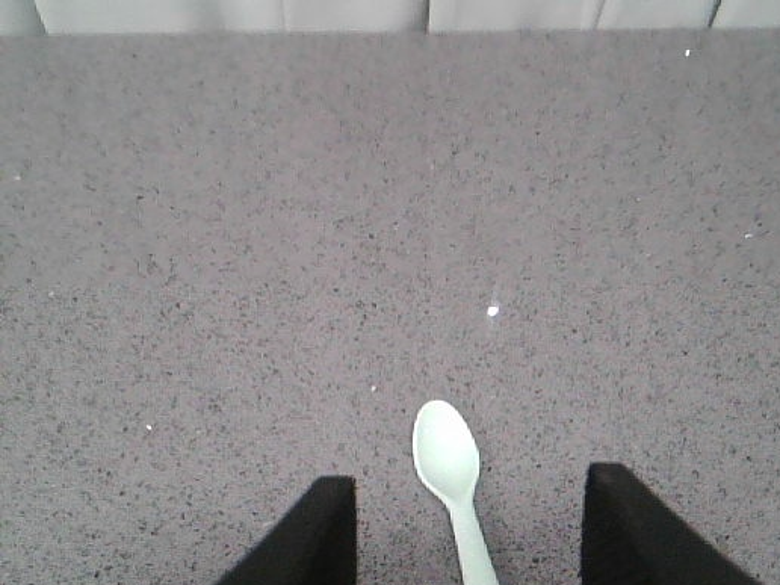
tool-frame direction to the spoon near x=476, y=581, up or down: down
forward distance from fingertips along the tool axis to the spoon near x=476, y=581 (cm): 17.0
